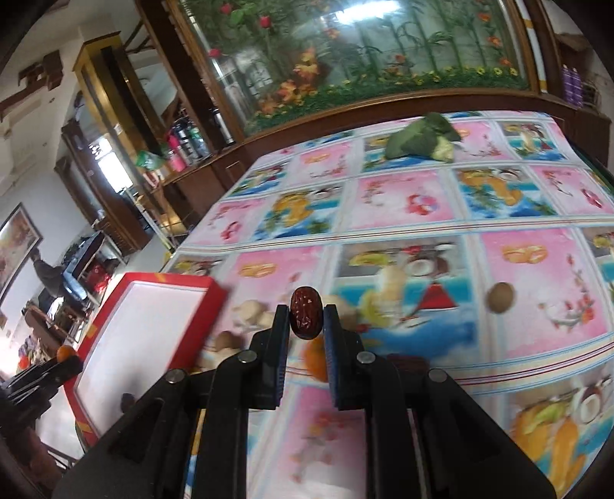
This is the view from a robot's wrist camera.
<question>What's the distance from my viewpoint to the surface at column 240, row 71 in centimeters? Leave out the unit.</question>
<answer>106.9</answer>
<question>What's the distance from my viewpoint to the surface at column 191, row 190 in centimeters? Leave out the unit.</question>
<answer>154.8</answer>
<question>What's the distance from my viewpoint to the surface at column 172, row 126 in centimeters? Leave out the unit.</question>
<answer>148.3</answer>
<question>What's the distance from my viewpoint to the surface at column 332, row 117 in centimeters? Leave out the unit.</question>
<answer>106.5</answer>
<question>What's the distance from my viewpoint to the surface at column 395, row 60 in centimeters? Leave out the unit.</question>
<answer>82.4</answer>
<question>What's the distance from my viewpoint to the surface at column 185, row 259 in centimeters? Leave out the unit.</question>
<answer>36.5</answer>
